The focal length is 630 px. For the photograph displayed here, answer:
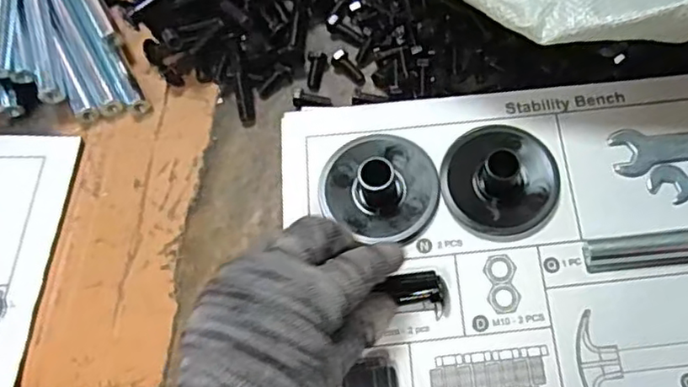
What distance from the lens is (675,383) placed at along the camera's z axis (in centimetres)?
31.6

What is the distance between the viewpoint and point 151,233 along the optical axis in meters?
0.42

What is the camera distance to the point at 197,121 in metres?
0.45

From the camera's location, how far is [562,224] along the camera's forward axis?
36.1 cm

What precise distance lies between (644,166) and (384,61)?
0.19m

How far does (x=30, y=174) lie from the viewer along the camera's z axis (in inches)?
17.73

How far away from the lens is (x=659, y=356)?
0.32m

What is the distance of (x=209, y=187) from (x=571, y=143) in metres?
0.24

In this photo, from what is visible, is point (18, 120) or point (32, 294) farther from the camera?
point (18, 120)

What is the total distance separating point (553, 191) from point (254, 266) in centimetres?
18.8

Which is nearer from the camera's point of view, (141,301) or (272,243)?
(272,243)

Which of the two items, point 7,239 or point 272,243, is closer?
point 272,243

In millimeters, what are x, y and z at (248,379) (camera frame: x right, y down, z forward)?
(-39, 79, 270)

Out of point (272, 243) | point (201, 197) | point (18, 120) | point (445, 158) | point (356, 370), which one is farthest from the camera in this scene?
point (18, 120)

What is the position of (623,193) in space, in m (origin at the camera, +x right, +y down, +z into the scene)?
(0.171, 0.000, 0.363)

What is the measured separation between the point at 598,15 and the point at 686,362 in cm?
19.6

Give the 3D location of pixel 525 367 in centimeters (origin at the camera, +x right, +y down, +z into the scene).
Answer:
(10.0, 9.6, 33.3)

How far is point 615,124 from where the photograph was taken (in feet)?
1.26

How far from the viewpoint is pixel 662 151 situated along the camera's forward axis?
1.206 feet

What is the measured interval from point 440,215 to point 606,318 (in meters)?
0.11

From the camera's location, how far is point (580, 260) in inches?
13.78

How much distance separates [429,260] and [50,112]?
0.29 metres

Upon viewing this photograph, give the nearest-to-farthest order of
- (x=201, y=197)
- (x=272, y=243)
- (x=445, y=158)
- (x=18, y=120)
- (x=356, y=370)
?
(x=272, y=243) → (x=356, y=370) → (x=445, y=158) → (x=201, y=197) → (x=18, y=120)
